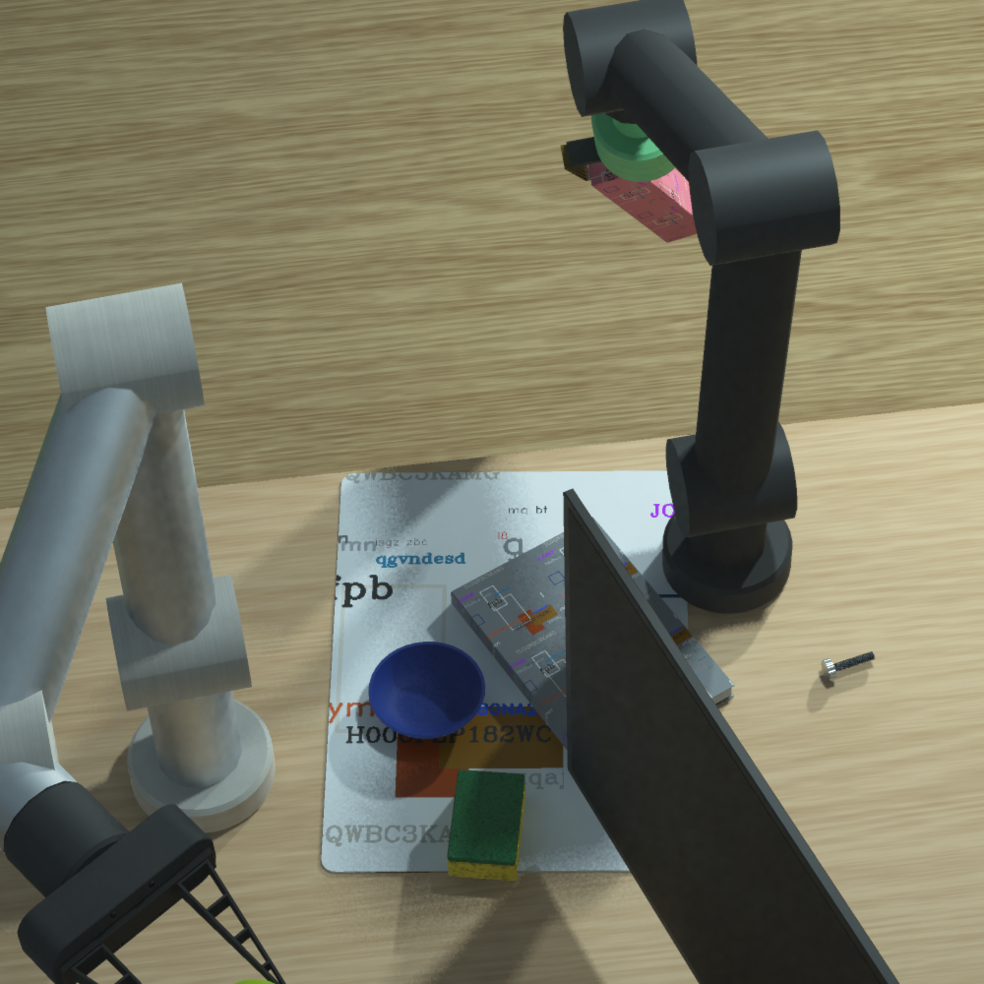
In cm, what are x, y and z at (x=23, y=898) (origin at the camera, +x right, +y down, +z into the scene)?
(-38.9, 33.8, 256.5)

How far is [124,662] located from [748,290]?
56.9cm

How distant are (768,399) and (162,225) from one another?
68.94 inches

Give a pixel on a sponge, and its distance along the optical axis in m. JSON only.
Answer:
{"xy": [486, 825], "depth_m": 2.557}

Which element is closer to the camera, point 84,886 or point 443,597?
point 84,886

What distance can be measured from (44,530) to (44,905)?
278 mm

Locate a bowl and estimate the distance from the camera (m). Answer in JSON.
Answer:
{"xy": [426, 690], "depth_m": 2.675}

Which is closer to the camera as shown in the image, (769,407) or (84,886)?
(84,886)

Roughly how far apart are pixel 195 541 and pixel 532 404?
60.49 inches

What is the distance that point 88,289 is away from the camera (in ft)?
13.225

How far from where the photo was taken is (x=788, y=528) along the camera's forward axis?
273.7 centimetres

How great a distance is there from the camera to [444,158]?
13.644 ft

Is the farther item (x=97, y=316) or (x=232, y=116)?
(x=232, y=116)

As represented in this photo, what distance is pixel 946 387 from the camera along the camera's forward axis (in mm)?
3888

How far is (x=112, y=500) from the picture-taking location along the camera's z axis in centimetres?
224.5

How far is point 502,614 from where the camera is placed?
270.6 centimetres

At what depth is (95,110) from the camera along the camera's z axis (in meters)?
4.234

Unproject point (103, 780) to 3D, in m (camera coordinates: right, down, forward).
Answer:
(-0.331, 0.246, 2.634)

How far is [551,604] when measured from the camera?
2711 mm
